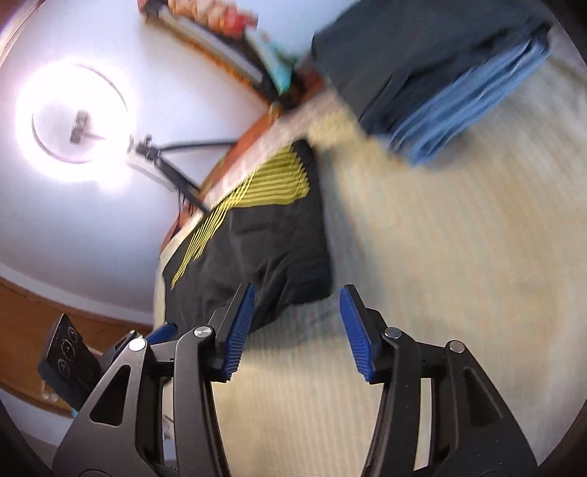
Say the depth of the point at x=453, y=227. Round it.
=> Somewhere near 5in.
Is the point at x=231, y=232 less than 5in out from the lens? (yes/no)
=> No
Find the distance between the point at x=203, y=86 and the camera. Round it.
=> 12in from the camera.
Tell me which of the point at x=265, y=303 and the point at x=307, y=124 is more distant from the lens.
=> My answer is the point at x=307, y=124.
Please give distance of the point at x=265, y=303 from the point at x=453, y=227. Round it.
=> Close to 5in.
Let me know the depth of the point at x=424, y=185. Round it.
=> Estimated at 5in.
